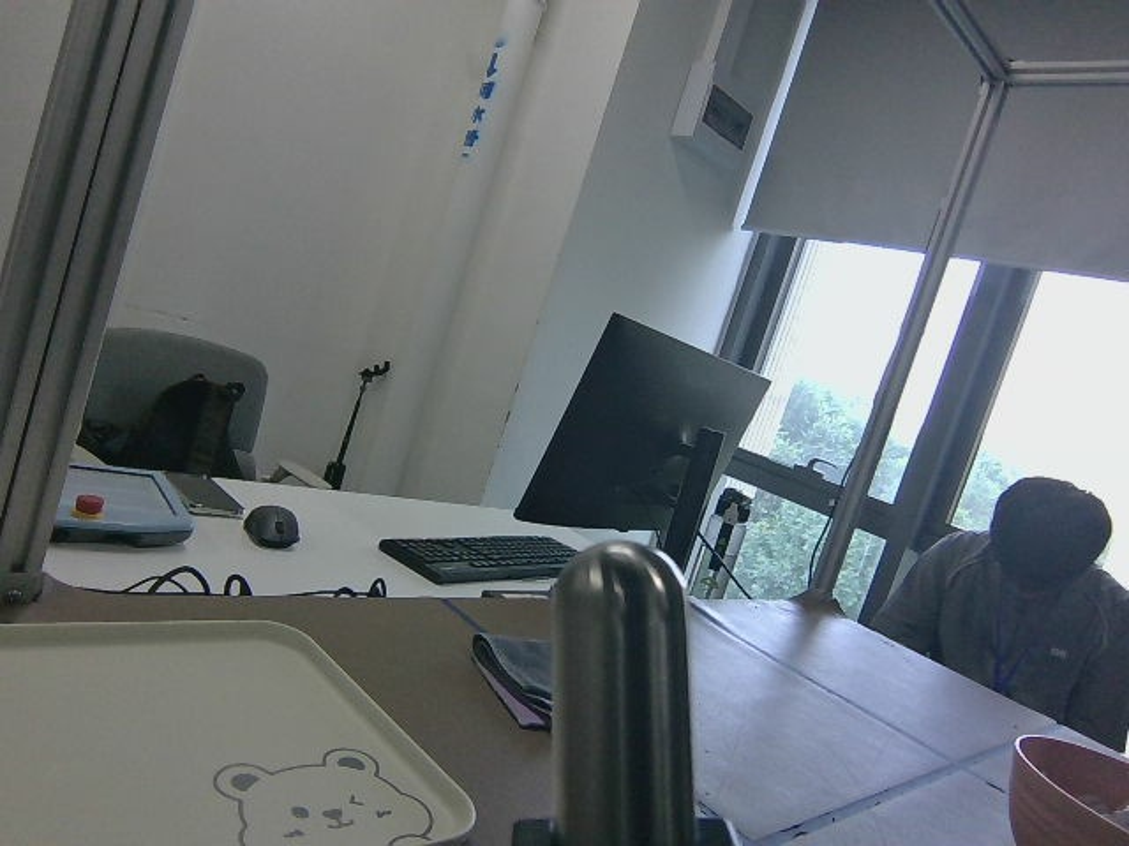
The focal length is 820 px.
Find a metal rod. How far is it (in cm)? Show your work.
Position in the image: (994, 92)
Opposite edges: (820, 594), (997, 81)
Size in the image = √((997 − 820)² + (594 − 81)²) = 543 px
Real size ≈ 88.7 cm
Distance from the camera = focal length × real size ÷ size in the image = 820 × 88.7 ÷ 543 = 133.9 cm
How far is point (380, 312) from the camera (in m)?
2.949
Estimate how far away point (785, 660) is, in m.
1.022
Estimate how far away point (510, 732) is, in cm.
61.1
